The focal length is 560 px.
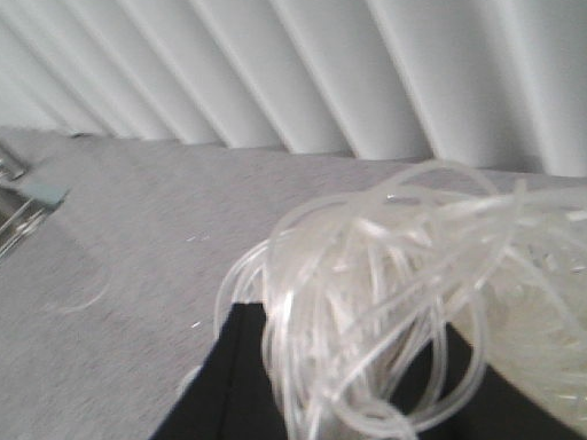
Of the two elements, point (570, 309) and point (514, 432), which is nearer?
point (514, 432)

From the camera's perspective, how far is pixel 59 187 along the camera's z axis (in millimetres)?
1113

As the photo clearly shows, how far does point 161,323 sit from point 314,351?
0.639m

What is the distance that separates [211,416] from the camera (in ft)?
0.253

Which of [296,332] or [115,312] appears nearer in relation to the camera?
[296,332]

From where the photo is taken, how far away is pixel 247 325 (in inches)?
4.06

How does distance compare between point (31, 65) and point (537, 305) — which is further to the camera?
point (31, 65)

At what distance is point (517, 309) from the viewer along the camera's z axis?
203 mm

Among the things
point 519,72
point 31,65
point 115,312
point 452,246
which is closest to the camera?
point 452,246

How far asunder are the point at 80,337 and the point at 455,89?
1.833 ft

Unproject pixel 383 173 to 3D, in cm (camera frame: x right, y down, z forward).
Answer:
(11.2, -5.7, 69.3)

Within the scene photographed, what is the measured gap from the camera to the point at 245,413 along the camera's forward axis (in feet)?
0.261

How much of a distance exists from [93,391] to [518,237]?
0.603 meters

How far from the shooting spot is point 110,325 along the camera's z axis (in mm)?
744

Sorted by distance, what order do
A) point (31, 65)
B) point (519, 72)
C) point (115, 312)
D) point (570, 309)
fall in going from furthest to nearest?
point (31, 65) → point (115, 312) → point (519, 72) → point (570, 309)

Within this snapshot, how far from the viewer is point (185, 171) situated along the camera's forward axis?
3.009 feet

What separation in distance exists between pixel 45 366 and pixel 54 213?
365 millimetres

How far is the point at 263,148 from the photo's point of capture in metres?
0.862

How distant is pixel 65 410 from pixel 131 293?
0.157 meters

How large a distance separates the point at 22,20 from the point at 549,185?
2.988ft

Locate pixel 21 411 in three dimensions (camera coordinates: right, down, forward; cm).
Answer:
(-32.6, 23.0, 71.4)

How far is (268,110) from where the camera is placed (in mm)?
804

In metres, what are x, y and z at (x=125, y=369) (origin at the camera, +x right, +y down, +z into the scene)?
(-0.194, 0.172, 0.678)
